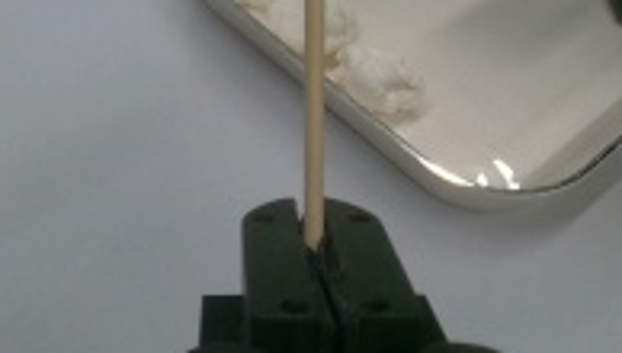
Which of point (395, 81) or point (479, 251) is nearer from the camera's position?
point (479, 251)

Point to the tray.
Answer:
[498,168]

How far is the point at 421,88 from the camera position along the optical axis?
22.0 cm

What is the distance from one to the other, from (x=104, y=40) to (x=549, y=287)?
5.98 inches

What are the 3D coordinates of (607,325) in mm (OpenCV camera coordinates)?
(74, 38, 181)

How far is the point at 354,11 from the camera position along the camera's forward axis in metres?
0.239

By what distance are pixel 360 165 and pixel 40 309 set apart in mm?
96

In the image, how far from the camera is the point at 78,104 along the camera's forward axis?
0.205 meters

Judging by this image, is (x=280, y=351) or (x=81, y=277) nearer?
(x=280, y=351)

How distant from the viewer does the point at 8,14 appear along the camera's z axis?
0.738ft

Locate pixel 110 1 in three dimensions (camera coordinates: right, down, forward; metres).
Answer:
(-0.068, -0.059, 0.233)

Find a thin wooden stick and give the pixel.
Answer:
(312,24)

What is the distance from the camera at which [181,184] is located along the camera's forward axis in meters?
0.192

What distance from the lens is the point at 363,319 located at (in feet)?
0.252

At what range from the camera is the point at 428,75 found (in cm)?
22.4

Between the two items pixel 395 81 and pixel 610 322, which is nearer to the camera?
pixel 610 322

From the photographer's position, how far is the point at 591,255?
0.193 m

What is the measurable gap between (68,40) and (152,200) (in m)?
0.069
